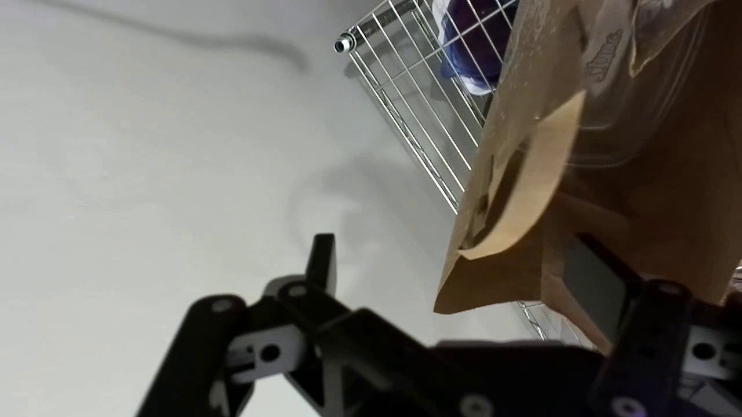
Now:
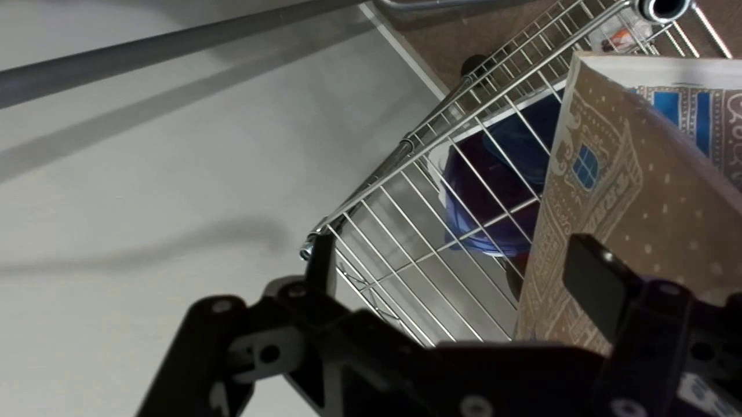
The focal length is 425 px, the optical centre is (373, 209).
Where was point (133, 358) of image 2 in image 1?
[205, 113]
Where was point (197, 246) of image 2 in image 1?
[243, 51]
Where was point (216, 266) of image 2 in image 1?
[258, 70]
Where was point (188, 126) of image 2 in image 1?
out of view
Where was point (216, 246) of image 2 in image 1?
[257, 55]
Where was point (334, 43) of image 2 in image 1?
out of view
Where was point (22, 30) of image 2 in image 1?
out of view
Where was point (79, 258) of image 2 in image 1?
[160, 31]
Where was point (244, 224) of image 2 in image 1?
[277, 46]
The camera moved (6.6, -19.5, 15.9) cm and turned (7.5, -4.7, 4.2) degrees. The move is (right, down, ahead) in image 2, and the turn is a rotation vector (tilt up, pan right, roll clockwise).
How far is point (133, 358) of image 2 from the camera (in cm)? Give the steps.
In image 1: (205, 113)
Lens distortion: small
Without the rotation = (205, 113) rotated by (-7.5, 4.7, -4.2) degrees = (243, 183)
Disparity in y = 183 - 358 = -175 px
Pixels from centre = 183 - 209 = -26 px
Depth = (focal length * move down - pixels from centre * move ahead) / disparity = (425 * (-19.5) - (-26) * 15.9) / (-175) = (-8287.5 - (-413.4)) / (-175) = -7874.1 / (-175) = 45.0 cm
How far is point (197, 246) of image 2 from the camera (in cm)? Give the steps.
In image 1: (243, 51)
Lens distortion: small
Without the rotation = (243, 51) rotated by (-7.5, 4.7, -4.2) degrees = (276, 122)
Disparity in y = 122 - 246 = -124 px
Pixels from centre = 122 - 209 = -87 px
Depth = (focal length * move down - pixels from centre * move ahead) / disparity = (425 * (-19.5) - (-87) * 15.9) / (-124) = (-8287.5 - (-1383.3)) / (-124) = -6904.2 / (-124) = 55.7 cm
